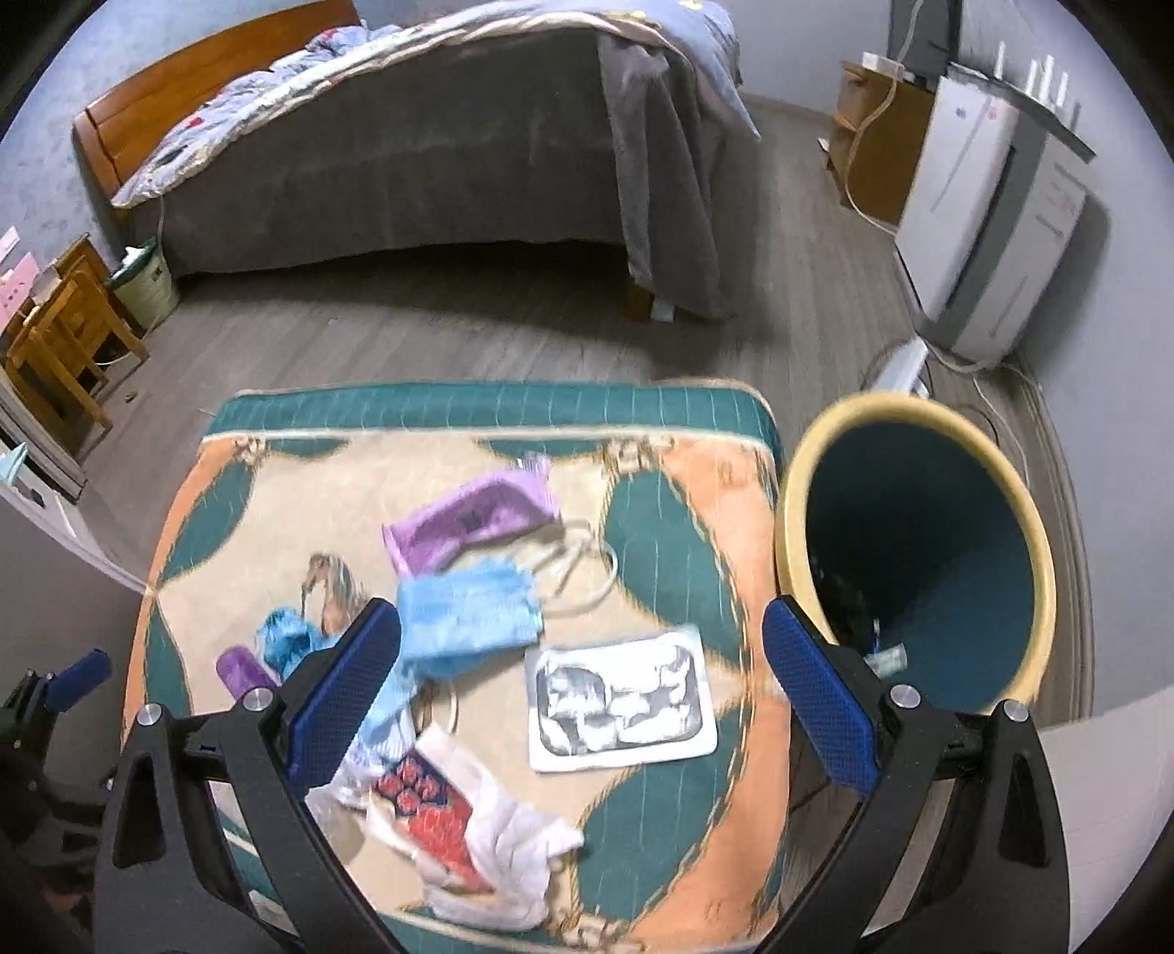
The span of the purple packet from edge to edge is 4 cm.
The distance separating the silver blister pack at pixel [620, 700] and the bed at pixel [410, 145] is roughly 79 cm.
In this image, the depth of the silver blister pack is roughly 21 cm.
